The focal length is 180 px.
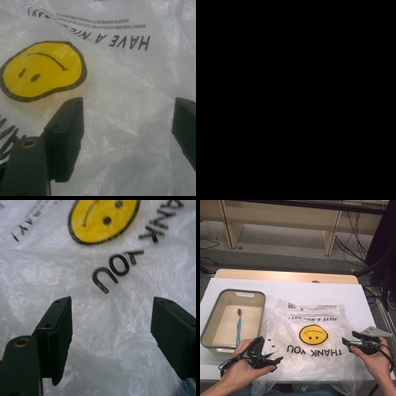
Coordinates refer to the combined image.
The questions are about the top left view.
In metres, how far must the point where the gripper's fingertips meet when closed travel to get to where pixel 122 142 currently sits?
0.058

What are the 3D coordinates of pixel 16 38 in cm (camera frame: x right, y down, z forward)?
(-11.7, -8.6, 26.7)

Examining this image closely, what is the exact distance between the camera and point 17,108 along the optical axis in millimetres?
190

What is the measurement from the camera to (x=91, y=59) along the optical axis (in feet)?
0.736

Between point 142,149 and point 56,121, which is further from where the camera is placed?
point 142,149

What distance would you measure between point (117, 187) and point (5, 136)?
0.113 metres

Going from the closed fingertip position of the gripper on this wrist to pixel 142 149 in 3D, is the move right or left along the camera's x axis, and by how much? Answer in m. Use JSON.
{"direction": "right", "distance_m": 0.021}

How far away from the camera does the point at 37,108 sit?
0.187 m

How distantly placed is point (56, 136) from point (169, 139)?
0.120m

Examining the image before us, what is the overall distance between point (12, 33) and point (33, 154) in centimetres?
26.1

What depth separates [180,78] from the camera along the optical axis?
19.3 centimetres

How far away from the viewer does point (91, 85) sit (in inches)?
7.91

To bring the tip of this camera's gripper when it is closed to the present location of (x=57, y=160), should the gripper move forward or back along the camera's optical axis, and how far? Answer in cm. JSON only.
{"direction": "back", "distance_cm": 3.8}

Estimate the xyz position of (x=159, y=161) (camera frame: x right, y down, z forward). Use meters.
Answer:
(0.052, 0.053, 0.146)

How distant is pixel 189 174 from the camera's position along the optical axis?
0.138 meters

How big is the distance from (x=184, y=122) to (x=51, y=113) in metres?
0.132

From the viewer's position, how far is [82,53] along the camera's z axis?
232 millimetres

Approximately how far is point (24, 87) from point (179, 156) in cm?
16.6

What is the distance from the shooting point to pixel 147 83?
0.195m

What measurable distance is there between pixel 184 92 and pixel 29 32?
0.231m

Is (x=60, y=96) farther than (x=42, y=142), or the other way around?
(x=60, y=96)

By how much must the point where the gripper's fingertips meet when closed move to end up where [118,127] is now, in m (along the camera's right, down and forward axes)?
(0.002, 0.022, 0.056)

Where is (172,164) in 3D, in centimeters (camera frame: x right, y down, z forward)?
(6.2, 5.6, 14.3)

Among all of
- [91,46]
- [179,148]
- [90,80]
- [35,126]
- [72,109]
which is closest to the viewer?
[72,109]

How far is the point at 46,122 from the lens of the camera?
17.7 centimetres

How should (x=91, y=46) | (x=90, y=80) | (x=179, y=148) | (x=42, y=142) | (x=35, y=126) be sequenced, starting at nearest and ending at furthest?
(x=42, y=142), (x=179, y=148), (x=35, y=126), (x=90, y=80), (x=91, y=46)

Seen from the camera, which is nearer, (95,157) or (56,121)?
(56,121)
